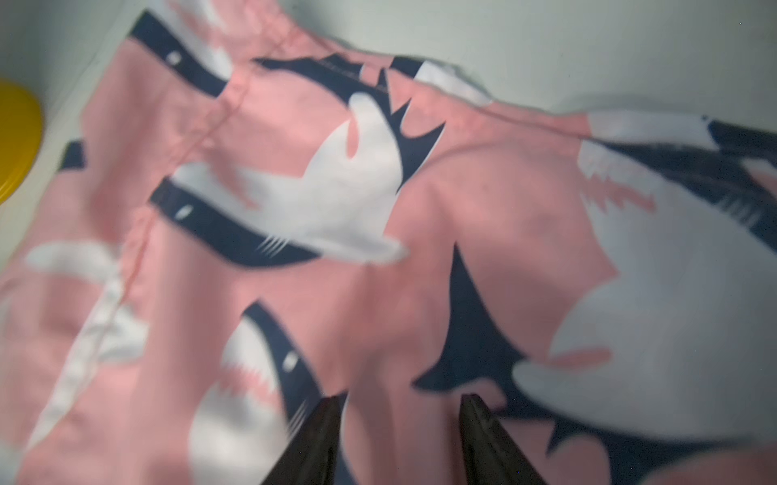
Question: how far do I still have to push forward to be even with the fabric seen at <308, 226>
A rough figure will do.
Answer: 5 centimetres in the pointing direction.

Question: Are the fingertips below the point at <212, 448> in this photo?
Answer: No.

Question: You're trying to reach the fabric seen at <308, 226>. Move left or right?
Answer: Left, that's it.

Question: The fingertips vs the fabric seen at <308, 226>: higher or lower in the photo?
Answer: The fingertips are lower in the photo.

